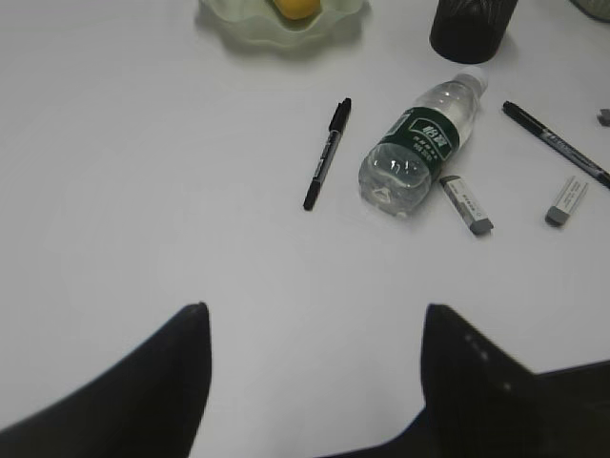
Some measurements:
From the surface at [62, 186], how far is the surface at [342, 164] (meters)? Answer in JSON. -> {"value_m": 0.252}
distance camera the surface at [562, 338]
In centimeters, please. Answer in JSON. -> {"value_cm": 35.0}
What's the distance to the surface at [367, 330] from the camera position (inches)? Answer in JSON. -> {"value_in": 13.8}
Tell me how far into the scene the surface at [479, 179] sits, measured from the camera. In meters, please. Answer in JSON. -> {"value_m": 0.433}
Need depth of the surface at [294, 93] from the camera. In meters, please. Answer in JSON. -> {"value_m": 0.494}
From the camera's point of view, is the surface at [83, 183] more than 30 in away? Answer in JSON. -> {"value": false}
